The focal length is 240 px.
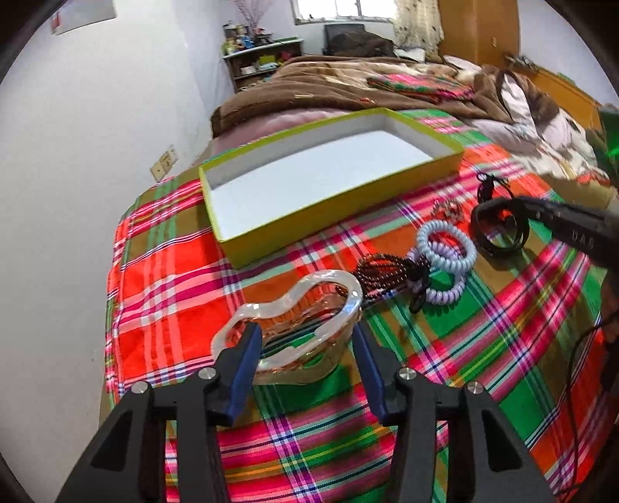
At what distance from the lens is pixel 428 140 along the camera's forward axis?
250mm

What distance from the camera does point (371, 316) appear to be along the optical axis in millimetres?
150

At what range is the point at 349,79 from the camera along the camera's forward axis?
0.665m

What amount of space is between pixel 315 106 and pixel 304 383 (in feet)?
1.660

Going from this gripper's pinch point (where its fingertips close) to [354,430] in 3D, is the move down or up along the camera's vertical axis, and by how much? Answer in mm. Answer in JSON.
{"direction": "down", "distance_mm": 59}

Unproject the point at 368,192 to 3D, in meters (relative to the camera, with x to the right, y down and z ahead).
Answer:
(0.053, -0.062, 0.188)

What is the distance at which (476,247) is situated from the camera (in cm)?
16.6

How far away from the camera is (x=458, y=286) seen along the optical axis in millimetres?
143

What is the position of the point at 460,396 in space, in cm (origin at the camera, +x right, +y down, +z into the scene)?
(5.2, 4.3, 5.8)

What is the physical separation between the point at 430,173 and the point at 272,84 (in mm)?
514

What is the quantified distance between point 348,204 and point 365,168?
87 mm

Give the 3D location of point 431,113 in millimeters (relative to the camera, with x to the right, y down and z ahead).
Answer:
(247, -298, 347)

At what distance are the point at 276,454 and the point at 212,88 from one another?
209.2 cm

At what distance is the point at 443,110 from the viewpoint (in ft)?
1.446

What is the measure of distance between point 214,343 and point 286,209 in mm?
144

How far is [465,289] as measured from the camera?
0.486 feet

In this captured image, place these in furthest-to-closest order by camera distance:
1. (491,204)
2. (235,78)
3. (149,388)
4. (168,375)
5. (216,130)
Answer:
(235,78) > (216,130) > (491,204) > (168,375) > (149,388)

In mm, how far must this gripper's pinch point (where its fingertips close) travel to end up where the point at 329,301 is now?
31

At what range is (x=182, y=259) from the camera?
0.660 feet

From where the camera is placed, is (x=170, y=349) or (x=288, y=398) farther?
(x=170, y=349)

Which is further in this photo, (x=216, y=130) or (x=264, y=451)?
(x=216, y=130)

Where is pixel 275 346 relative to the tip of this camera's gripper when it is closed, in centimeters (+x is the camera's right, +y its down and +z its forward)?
(-2.0, 1.7, 1.8)

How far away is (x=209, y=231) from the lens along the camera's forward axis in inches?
8.73

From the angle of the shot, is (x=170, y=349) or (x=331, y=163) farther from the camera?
(x=331, y=163)

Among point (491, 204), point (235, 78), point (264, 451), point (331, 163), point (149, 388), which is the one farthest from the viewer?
point (235, 78)

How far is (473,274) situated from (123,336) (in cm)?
29.7

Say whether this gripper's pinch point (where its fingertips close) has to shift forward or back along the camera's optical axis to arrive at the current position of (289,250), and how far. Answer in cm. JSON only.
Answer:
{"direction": "forward", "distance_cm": 6.1}
